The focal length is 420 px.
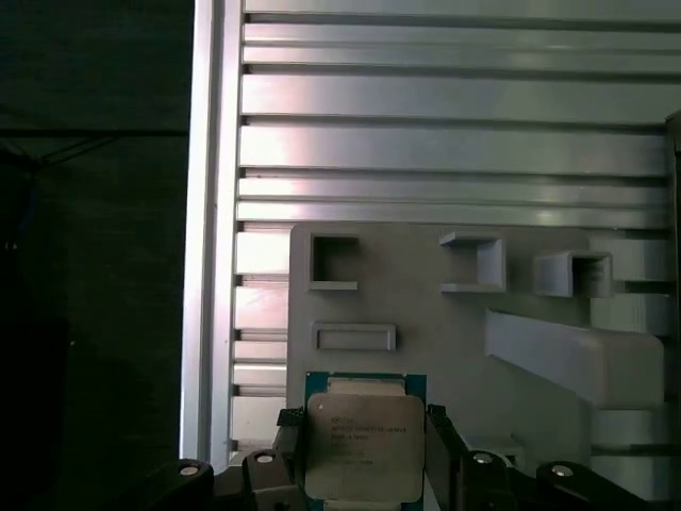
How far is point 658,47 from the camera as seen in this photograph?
0.32m

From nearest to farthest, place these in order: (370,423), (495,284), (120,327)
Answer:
(370,423) < (495,284) < (120,327)

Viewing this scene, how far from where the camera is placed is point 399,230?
307 millimetres

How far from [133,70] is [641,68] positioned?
1250 millimetres

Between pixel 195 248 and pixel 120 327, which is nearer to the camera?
pixel 195 248

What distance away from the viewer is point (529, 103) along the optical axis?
0.32 m

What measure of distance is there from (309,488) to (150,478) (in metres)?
0.07

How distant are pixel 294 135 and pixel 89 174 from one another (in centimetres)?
108.5

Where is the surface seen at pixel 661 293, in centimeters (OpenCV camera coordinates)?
(24.2, 2.5, 31.2)

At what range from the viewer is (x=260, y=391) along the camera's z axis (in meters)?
0.31

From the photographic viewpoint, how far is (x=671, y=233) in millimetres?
300

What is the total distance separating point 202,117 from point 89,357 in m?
1.06

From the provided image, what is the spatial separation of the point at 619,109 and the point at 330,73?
0.22 meters

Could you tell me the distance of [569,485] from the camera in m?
0.10

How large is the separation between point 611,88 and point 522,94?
0.223ft

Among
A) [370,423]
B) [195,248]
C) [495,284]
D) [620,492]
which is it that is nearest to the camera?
[620,492]

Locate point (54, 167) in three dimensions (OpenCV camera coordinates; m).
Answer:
(-0.791, -0.257, 1.165)

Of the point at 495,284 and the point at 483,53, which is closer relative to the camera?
the point at 495,284

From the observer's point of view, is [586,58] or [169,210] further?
[169,210]

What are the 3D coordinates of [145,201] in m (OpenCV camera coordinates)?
(-0.534, -0.161, 1.162)

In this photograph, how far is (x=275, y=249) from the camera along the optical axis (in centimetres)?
31.2

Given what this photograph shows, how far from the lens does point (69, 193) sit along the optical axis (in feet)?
3.81

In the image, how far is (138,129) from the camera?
3.855 ft
